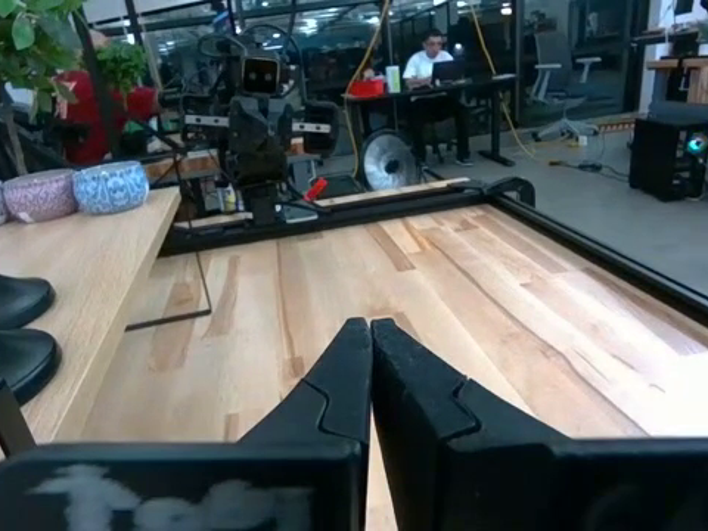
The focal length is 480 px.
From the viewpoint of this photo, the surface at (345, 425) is 6.2cm away.
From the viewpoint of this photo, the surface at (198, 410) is 38.2cm away.
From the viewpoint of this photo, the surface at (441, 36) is 409.6cm away.
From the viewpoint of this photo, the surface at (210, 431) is 35.7cm away.
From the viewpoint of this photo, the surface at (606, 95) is 492.1cm away.
